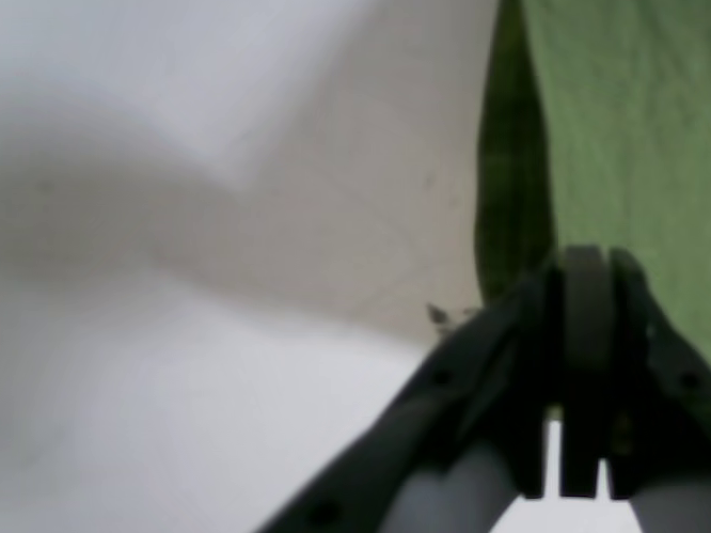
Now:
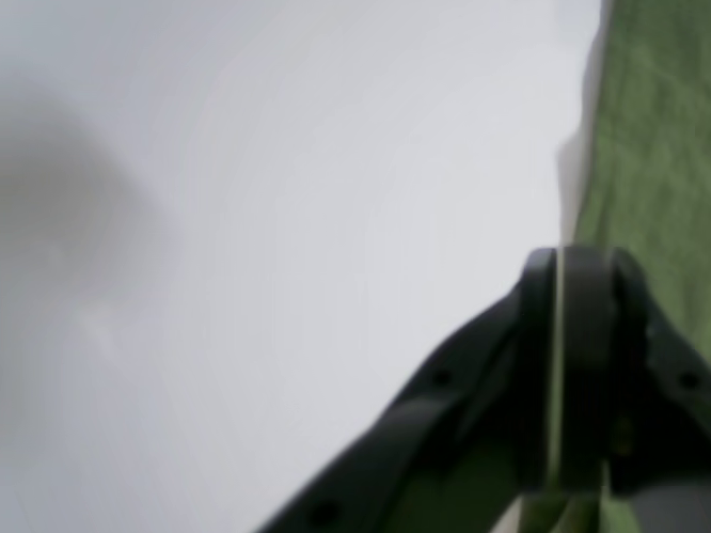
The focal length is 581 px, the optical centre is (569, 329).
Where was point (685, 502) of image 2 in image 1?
on the gripper
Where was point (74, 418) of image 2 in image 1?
out of view
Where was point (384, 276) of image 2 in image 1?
out of view
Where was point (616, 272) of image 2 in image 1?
on the gripper
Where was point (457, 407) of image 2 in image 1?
on the gripper
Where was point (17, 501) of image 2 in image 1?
out of view
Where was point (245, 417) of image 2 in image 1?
out of view
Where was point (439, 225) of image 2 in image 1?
out of view
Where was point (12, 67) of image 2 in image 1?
out of view
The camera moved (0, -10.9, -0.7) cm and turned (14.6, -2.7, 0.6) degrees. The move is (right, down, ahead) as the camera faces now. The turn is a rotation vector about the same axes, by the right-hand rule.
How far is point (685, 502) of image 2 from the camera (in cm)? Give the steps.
Same point in image 1: it moves with the camera, so can't triangulate
Depth by eye ≈ 8.2 cm
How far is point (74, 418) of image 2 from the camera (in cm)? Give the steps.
Same point in image 1: out of view, so can't triangulate
Depth by eye ≈ 17.9 cm
